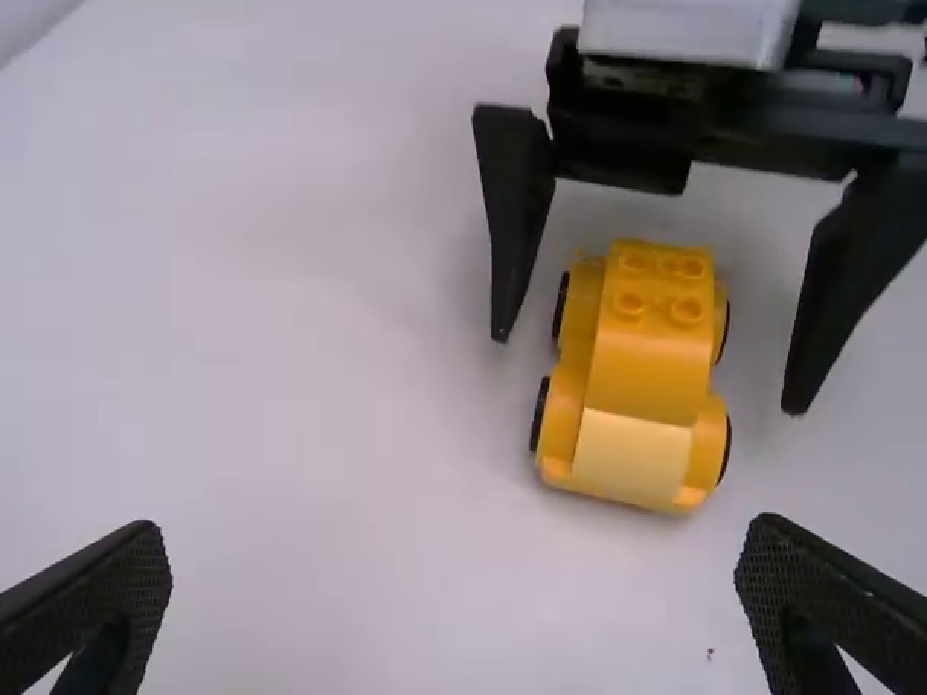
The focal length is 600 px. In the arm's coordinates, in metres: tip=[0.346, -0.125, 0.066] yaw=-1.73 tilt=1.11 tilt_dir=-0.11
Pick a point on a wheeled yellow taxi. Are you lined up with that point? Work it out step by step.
Wheeled yellow taxi: at (653, 372)
Where the gripper would land, going straight down: (492, 657)
Offset right in the image: about 0.051 m
Offset up in the image: about 0.062 m
Image right, in the arm's axes = (cos(yaw), sin(yaw)) = (cos(-1.73), sin(-1.73)) = (-0.159, -0.987)
Image up, in the arm's axes = (-sin(yaw), cos(yaw)) = (0.987, -0.159)
Move = offset right * image right + offset up * image up = 0.051 * (-0.159, -0.987) + 0.062 * (0.987, -0.159) = (0.053, -0.060) m
New position = tip + move = (0.346, -0.125) + (0.053, -0.060) = (0.399, -0.185) m
Length of the move = sqrt(0.053^2 + (-0.060)^2) = 0.080 m
Lined up (within 0.02 m)? 0.080 >= 0.02, so no
